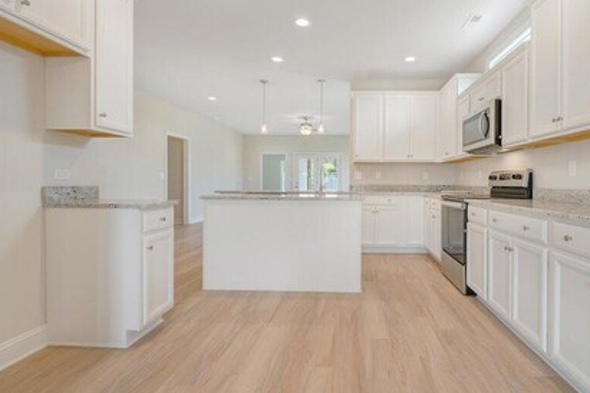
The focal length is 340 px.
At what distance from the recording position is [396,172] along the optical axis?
5.33 m

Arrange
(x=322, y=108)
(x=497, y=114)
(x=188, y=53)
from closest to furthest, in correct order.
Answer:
(x=497, y=114), (x=188, y=53), (x=322, y=108)

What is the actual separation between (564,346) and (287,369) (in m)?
1.45

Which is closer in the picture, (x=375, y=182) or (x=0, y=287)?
(x=0, y=287)

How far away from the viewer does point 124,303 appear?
2.39 m

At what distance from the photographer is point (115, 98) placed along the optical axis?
260 cm

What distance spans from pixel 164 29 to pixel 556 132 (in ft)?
12.8

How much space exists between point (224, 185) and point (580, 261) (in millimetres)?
9385

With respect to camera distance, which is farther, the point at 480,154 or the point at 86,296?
the point at 480,154

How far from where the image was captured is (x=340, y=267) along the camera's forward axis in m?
3.25

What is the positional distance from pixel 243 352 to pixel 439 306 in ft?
5.35

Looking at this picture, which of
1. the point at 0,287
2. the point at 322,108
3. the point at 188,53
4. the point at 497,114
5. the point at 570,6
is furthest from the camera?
the point at 322,108

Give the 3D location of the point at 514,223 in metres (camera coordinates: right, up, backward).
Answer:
(1.44, -0.17, -2.01)

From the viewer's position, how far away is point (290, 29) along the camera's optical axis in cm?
365

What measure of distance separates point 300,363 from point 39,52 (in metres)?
2.52

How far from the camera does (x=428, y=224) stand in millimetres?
4570

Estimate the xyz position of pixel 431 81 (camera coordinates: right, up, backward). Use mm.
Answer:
(2251, 1887, -5148)

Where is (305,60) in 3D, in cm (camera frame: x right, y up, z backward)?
(19, 187, -462)

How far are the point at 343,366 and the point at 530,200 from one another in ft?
6.95

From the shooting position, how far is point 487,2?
2.80m

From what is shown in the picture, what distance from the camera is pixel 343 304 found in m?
2.91

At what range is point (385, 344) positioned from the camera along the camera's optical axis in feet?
7.08
